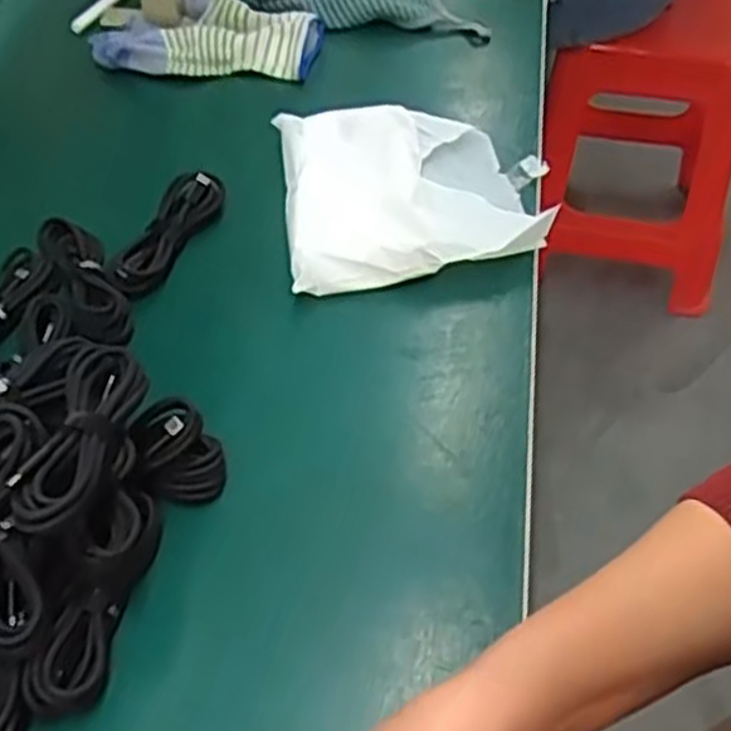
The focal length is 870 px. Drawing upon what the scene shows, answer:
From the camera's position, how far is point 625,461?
1.472m

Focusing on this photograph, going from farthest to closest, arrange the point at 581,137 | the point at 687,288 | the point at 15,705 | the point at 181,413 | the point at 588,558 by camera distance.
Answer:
the point at 581,137 → the point at 687,288 → the point at 588,558 → the point at 181,413 → the point at 15,705

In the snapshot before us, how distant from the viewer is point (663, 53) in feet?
4.698

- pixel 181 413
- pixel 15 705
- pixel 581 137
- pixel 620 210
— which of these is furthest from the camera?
pixel 620 210

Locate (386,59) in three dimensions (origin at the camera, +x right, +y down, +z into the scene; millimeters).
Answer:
(19, -256, 757)

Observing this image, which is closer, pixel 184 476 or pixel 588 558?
pixel 184 476

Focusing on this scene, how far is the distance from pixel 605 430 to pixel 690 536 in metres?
1.137

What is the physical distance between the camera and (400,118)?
657 millimetres

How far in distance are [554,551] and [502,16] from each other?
89.1cm

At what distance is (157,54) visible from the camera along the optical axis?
0.739 metres

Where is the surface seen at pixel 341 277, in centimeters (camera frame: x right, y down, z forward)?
(-1.5, -5.6, 56.7)

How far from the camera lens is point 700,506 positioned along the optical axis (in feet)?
1.254

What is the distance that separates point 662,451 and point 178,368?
3.698 feet

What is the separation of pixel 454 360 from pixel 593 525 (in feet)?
3.285

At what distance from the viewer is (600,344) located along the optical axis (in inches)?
65.48

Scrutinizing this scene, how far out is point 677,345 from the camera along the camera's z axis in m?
1.697

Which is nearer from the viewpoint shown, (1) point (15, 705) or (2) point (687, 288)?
(1) point (15, 705)

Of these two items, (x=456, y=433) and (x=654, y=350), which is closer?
(x=456, y=433)

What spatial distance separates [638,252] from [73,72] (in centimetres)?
113.7

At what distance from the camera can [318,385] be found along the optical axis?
531 millimetres

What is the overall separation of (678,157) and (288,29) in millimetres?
1476

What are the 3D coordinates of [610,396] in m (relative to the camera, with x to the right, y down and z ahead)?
(0.426, 0.055, 1.494)

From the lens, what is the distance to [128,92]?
0.744 meters
